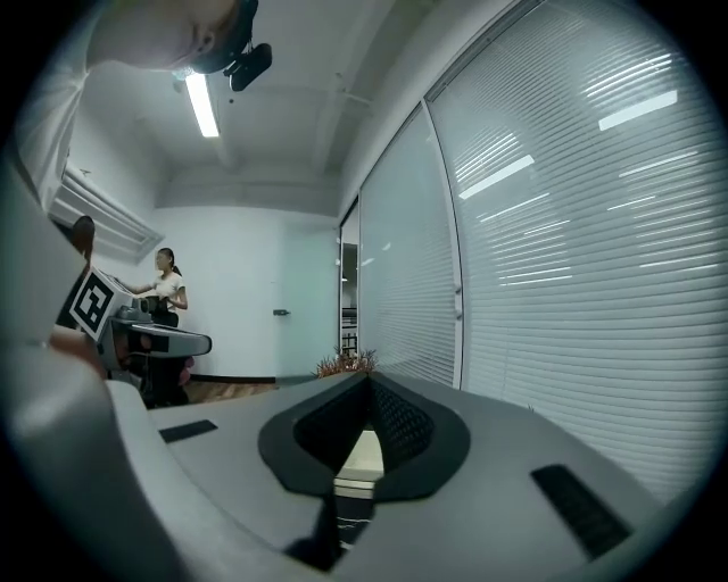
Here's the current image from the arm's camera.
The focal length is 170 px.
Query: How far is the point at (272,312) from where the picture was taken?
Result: 7.2 ft
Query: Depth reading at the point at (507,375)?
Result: 1.3 ft
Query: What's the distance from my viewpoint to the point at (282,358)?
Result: 7.2 ft
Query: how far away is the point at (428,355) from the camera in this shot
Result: 2.5 ft
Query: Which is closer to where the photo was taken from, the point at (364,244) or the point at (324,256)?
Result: The point at (364,244)
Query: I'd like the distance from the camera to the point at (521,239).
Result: 1.3 ft
